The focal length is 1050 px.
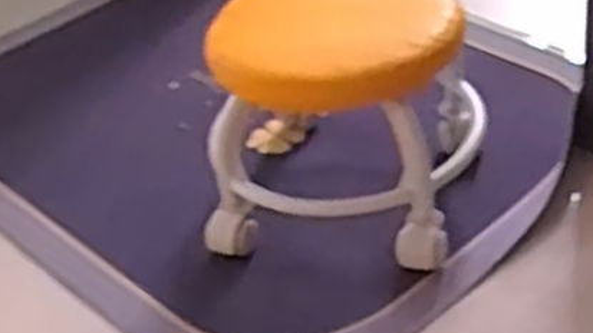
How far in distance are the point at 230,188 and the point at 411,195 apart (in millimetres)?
166

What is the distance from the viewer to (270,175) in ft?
3.56

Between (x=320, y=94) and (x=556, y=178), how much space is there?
254 millimetres

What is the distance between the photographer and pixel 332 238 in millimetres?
951

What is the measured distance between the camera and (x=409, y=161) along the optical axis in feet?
2.93

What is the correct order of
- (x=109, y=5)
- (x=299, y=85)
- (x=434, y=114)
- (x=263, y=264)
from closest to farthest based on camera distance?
(x=299, y=85) → (x=263, y=264) → (x=434, y=114) → (x=109, y=5)

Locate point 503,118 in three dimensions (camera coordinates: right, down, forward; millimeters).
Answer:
(210, -49, 1062)

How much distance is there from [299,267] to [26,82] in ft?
1.70

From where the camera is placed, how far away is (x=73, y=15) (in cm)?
142.7

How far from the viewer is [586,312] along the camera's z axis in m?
0.88

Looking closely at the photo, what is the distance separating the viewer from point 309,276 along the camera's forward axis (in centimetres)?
95.0

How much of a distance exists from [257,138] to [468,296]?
341 millimetres

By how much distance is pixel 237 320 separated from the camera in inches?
37.62

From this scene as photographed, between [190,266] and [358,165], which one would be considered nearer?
[190,266]

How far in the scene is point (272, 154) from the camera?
1.12 metres

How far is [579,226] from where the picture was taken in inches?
37.60

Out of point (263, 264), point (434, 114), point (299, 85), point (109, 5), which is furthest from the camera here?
point (109, 5)

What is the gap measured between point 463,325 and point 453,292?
4.2cm

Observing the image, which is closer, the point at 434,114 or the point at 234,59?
the point at 234,59

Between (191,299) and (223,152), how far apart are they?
0.14m

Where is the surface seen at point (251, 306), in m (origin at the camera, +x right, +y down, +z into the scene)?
(-0.041, 0.128, 0.956)

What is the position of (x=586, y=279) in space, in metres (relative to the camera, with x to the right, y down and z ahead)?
(0.255, 0.099, 0.912)
